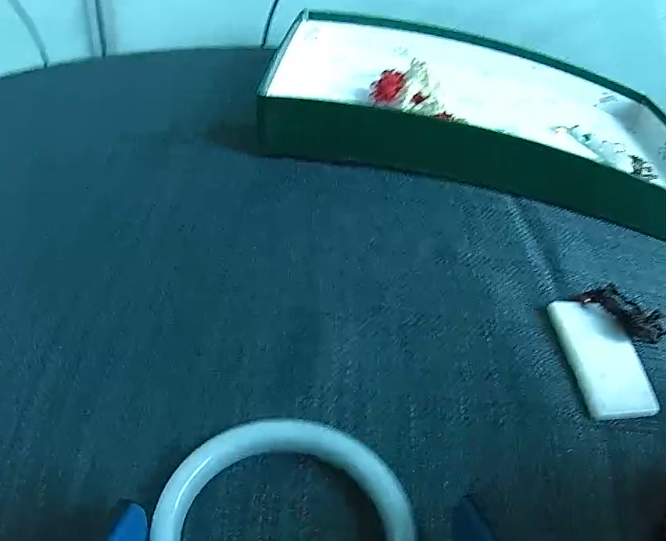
Which one's further back, pixel (359,30) or pixel (533,234)? pixel (359,30)
Which one's further back, pixel (253,214) or pixel (609,26)? pixel (609,26)
Which one's further back, pixel (190,455) or pixel (292,160)? pixel (292,160)
what is distance of pixel (358,105) to the camera about 0.217 meters
